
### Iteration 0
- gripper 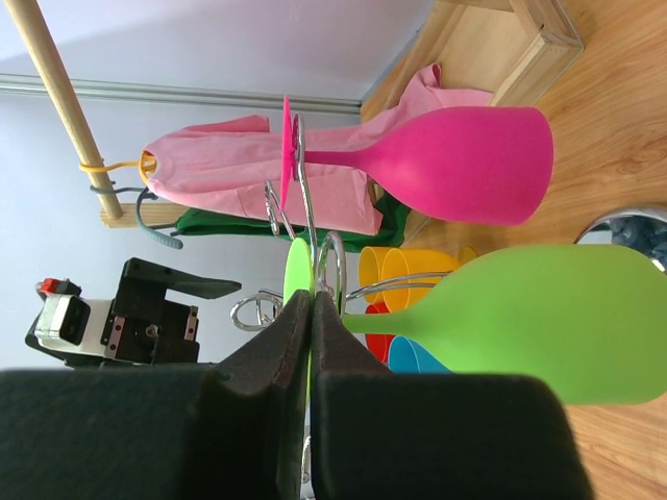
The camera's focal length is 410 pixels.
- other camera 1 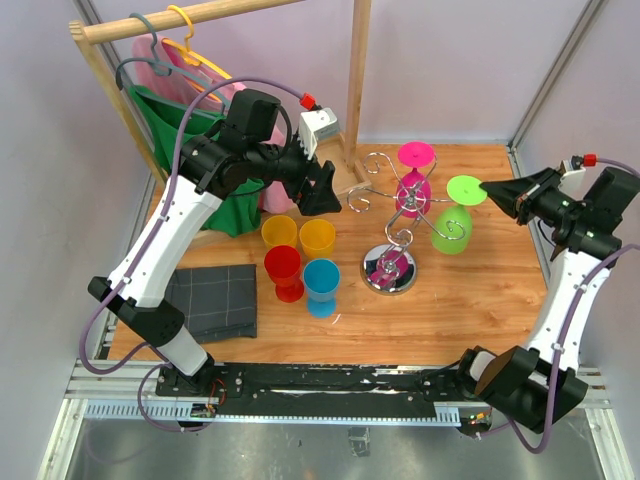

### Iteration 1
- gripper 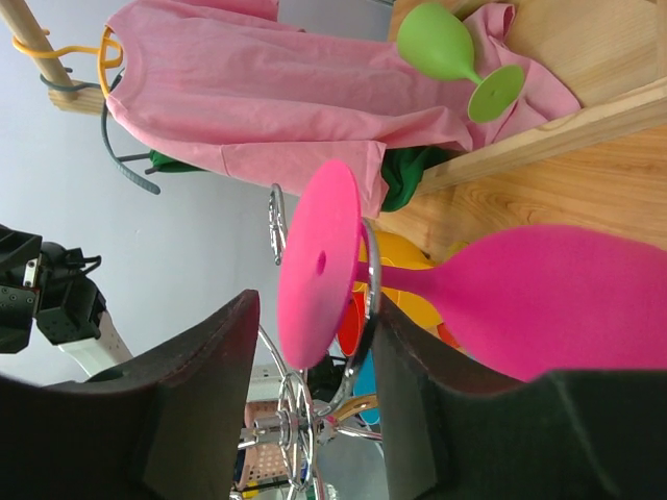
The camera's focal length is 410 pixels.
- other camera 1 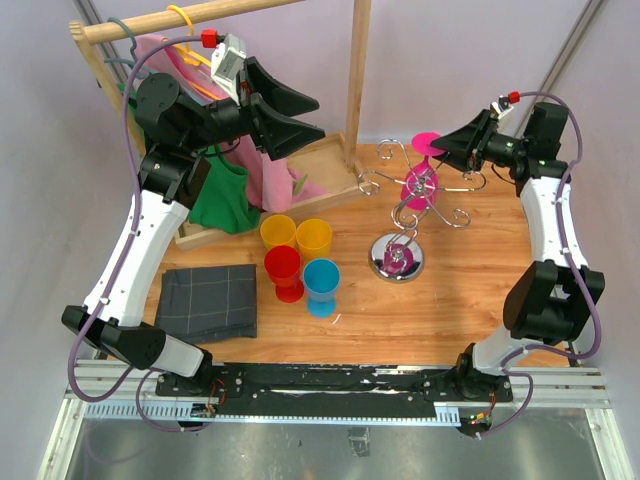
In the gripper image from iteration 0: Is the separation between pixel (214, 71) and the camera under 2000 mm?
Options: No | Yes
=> Yes
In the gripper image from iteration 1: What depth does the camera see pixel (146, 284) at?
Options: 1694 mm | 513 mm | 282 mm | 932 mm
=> 932 mm
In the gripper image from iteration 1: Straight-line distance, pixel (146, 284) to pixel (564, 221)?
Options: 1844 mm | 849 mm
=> 849 mm
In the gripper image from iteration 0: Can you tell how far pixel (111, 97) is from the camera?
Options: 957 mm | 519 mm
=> 957 mm
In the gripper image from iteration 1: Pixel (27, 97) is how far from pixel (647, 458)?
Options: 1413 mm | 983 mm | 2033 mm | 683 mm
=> 983 mm
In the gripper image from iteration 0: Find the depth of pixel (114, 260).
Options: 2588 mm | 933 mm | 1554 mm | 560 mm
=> 933 mm
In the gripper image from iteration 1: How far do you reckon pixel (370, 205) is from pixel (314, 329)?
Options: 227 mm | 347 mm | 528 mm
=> 347 mm
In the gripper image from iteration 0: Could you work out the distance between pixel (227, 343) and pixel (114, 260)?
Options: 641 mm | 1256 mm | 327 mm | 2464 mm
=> 327 mm
